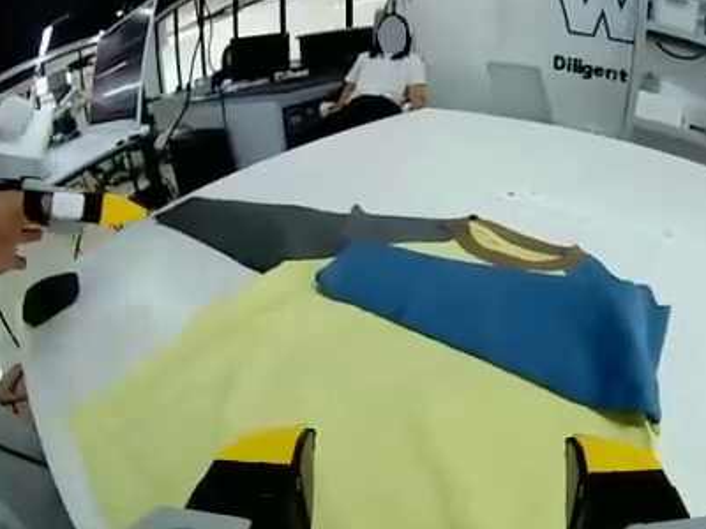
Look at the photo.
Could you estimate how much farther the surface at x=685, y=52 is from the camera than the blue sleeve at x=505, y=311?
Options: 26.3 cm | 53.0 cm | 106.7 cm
106.7 cm
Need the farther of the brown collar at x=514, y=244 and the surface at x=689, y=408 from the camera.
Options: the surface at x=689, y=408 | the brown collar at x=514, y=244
the brown collar at x=514, y=244
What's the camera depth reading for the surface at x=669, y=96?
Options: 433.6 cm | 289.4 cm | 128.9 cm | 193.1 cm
128.9 cm
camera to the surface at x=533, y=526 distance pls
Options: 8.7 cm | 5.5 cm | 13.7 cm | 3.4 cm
13.7 cm
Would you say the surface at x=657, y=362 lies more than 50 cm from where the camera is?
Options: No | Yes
No
